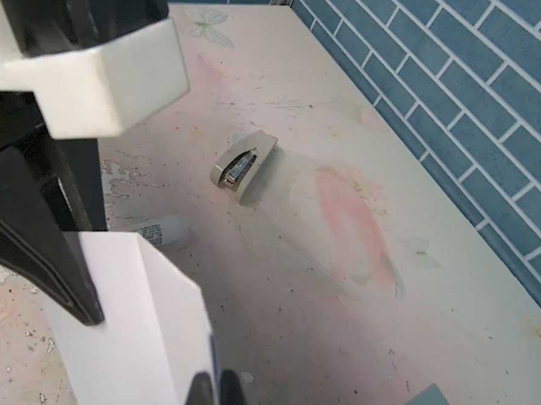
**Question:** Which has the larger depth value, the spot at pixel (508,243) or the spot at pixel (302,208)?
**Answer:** spot at pixel (508,243)

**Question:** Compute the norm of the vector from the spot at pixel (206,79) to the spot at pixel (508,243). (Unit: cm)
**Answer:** 47.4

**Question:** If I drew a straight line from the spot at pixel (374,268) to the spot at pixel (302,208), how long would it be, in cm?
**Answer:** 10.3

